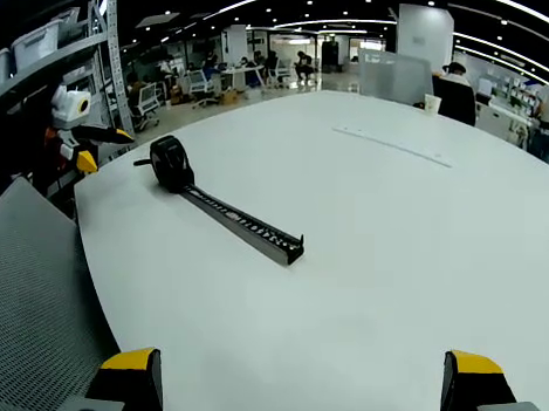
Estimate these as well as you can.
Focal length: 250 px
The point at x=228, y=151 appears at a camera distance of 48.7 cm.
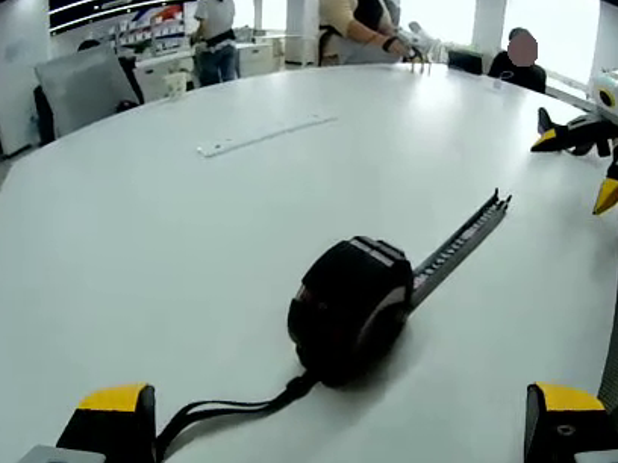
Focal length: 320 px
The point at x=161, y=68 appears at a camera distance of 246.2 cm.
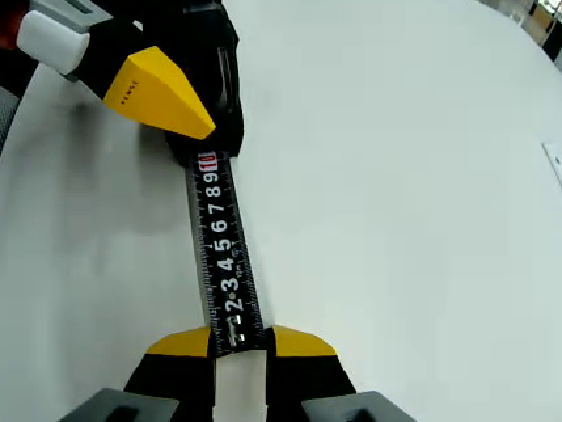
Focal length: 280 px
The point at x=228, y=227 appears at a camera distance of 12.9 cm.
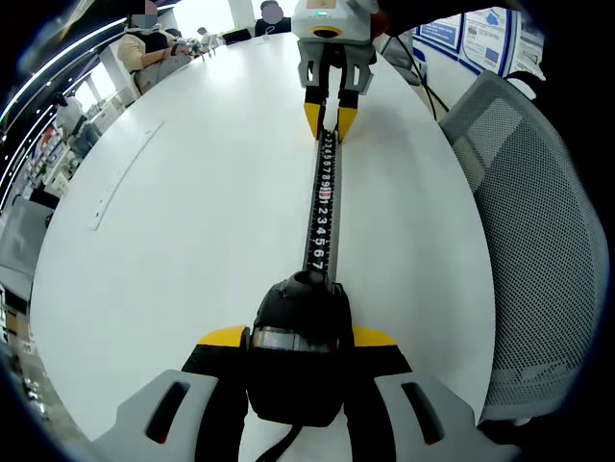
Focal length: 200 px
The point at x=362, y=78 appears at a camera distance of 17.1 cm.
